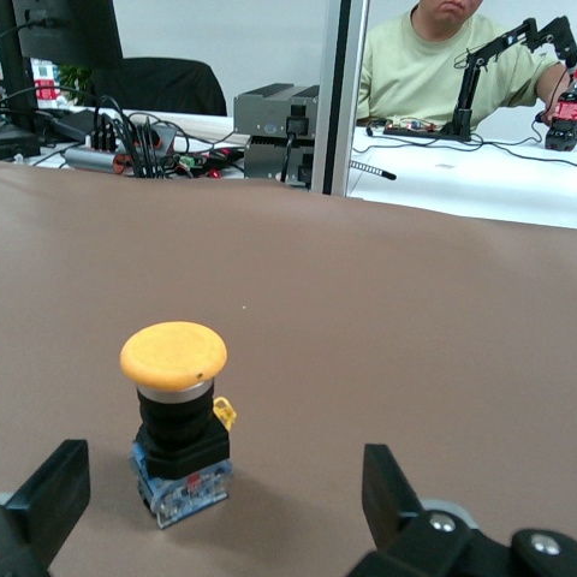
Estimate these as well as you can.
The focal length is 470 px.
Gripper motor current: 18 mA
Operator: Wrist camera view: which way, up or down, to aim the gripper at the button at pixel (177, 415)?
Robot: Up.
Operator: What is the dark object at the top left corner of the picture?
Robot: A computer monitor
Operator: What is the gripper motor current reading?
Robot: 18 mA
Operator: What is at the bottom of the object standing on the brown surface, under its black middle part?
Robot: A blue base with a circuit-board pattern is under the black part.
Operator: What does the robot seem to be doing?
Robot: It seems to be moving its open gripper towards the yellow-topped push button, perhaps to press it or pick it up.
